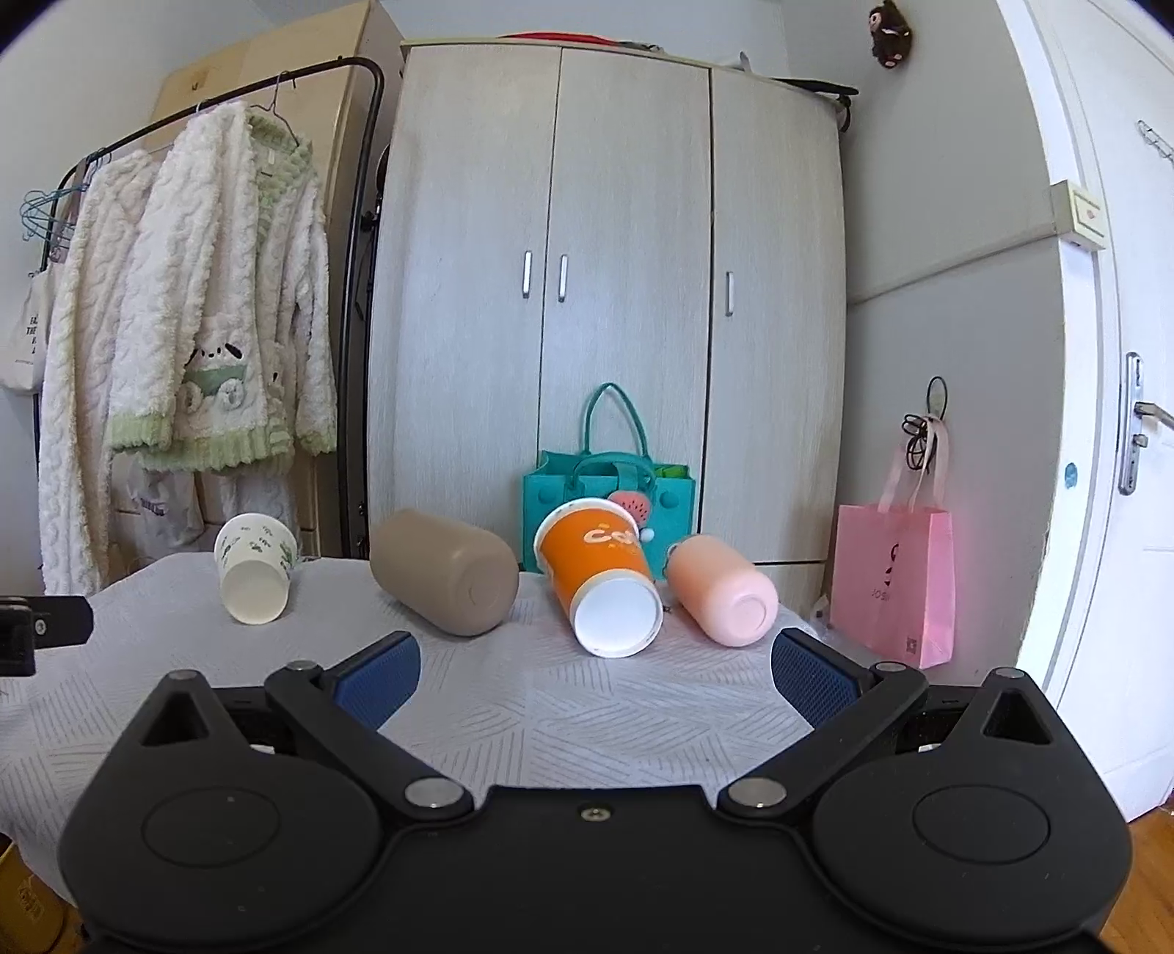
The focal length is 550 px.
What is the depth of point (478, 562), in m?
0.347
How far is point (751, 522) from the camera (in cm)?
117.0
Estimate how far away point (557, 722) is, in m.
0.268
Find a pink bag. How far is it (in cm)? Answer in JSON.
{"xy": [894, 558], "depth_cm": 86.3}
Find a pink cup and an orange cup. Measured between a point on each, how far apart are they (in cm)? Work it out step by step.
Pink cup: at (723, 591), depth: about 36.0 cm
Orange cup: at (588, 551), depth: about 37.5 cm
Gap in the image plane: about 9.5 cm
Depth gap = 37.5 - 36.0 = 1.5 cm
Distance = sqrt(gap in the image plane^2 + depth gap^2) = sqrt(9.5^2 + 1.5^2) = 9.6 cm
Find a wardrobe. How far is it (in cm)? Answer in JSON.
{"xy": [637, 220], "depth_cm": 101.1}
